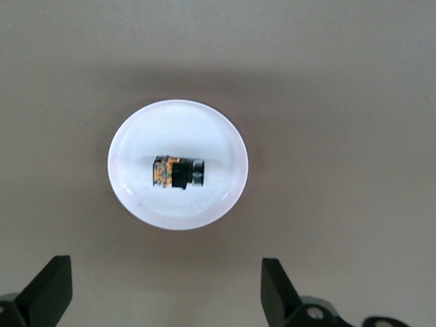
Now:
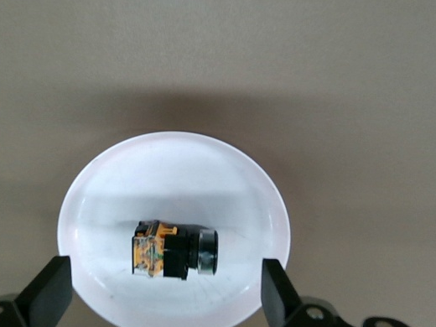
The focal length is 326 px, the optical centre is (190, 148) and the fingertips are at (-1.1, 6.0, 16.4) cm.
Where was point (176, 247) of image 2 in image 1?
[179, 169]
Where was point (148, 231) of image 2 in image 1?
[162, 160]
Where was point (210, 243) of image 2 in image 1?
[200, 167]
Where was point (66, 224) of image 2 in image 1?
[112, 159]
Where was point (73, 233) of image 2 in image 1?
[116, 164]
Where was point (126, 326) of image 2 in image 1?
[148, 221]
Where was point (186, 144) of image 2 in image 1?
[185, 107]
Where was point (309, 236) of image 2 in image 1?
[261, 167]
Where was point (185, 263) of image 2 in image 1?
[185, 179]
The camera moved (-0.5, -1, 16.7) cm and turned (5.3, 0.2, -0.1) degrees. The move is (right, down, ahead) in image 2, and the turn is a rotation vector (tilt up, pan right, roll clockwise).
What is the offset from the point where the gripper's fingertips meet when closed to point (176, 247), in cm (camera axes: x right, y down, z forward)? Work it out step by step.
Same point in image 1: (179, 169)
Lens distortion: small
With the camera's turn undone = (179, 169) rotated by (-5.3, -0.2, 0.1) degrees = (178, 200)
Shift in y = 200 - 247 = -47 px
Pixels from centre = 200 - 148 = 52 px
Depth = (focal length * move down - pixels from centre * move ahead) / shift = (326 * (-1) - 52 * 16.7) / (-47) = (-326 - 868.4) / (-47) = -1194.4 / (-47) = 25.4 cm
Right of the camera = (x - centre x) * depth / focal length = (176 - 190) * 25.4 / 326 = -1.1 cm
Down from the camera = (y - centre y) * depth / focal length = (247 - 148) * 25.4 / 326 = 7.7 cm
Offset = (right, down, depth) - fingertips = (-1.1, 7.7, 25.4) - (-1.1, 6.0, 16.4) = (0.0, 1.7, 9.0) cm
Between the fingers? no
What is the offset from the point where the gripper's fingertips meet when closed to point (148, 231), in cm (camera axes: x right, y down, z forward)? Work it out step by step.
Same point in image 1: (162, 160)
Lens distortion: small
With the camera's turn undone = (162, 160) rotated by (-5.3, -0.2, 0.1) degrees = (161, 190)
Shift in y = 190 - 231 = -41 px
Pixels from centre = 190 - 148 = 42 px
Depth = (focal length * move down - pixels from centre * move ahead) / shift = (326 * (-1) - 42 * 16.7) / (-41) = (-326 - 701.4) / (-41) = -1027.4 / (-41) = 25.1 cm
Right of the camera = (x - centre x) * depth / focal length = (148 - 190) * 25.1 / 326 = -3.2 cm
Down from the camera = (y - centre y) * depth / focal length = (231 - 148) * 25.1 / 326 = 6.4 cm
Offset = (right, down, depth) - fingertips = (-3.2, 6.4, 25.1) - (-1.1, 6.0, 16.4) = (-2.1, 0.4, 8.7) cm
Between the fingers? no
